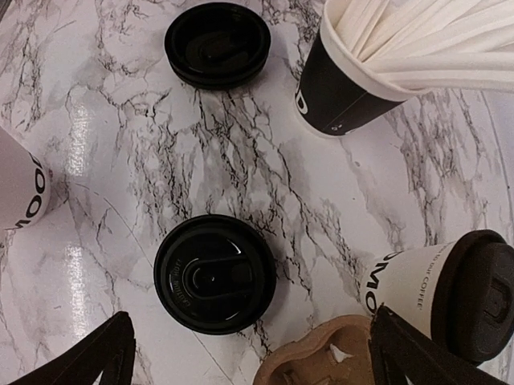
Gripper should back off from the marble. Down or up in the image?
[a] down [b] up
a
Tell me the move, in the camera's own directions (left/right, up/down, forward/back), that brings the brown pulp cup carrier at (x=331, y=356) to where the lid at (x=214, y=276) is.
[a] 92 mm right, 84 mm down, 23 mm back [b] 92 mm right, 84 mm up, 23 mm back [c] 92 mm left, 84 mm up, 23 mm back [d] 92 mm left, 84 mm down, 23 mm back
c
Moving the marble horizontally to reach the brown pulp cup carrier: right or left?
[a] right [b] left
a
